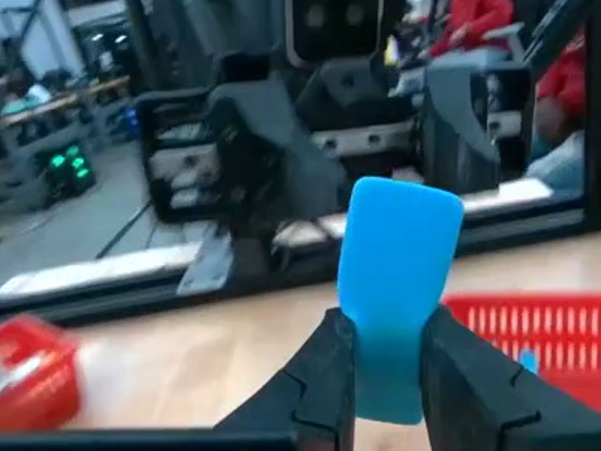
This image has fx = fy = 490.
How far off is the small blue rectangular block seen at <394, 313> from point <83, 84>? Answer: 507.9 centimetres
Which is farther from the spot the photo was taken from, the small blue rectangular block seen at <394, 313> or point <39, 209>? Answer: point <39, 209>
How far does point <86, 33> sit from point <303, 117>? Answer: 510.8 centimetres
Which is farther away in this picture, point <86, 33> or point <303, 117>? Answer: point <86, 33>
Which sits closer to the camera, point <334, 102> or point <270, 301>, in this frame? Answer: point <334, 102>
